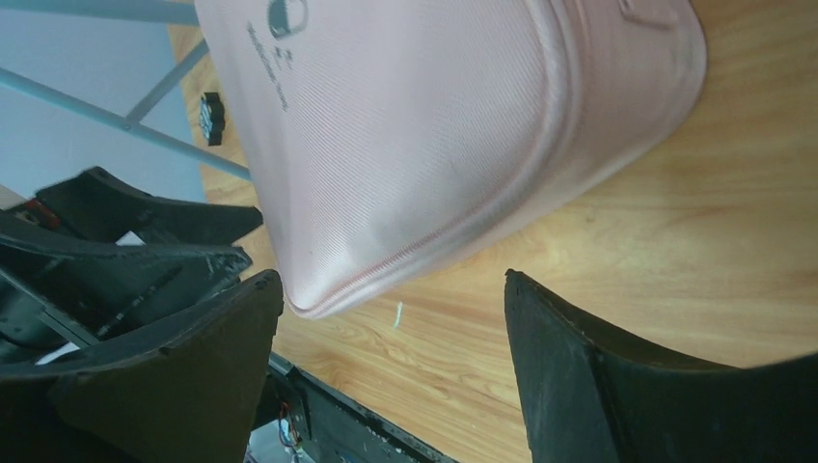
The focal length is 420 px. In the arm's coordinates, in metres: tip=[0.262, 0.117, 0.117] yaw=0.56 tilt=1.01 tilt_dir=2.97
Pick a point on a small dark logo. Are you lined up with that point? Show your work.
Small dark logo: pixel (282, 24)
Spot straight below the gripper: (412, 271)
Error right in the picture ~ -0.083 m
Error up in the picture ~ 0.098 m
Picture right, in the arm's axes = (cos(yaw), sin(yaw)) = (cos(0.56), sin(0.56)) = (0.847, 0.531)
Picture up, in the arm's axes = (-sin(yaw), cos(yaw)) = (-0.531, 0.847)
Move = error right * picture right + error up * picture up = -0.083 * (0.847, 0.531) + 0.098 * (-0.531, 0.847) = (-0.122, 0.039) m
New position = tip + move = (0.262, 0.117) + (-0.122, 0.039) = (0.140, 0.156) m
Distance to move = sqrt((-0.122)**2 + 0.039**2) = 0.128 m
Lined up (within 0.02 m)? 0.128 >= 0.02, so no
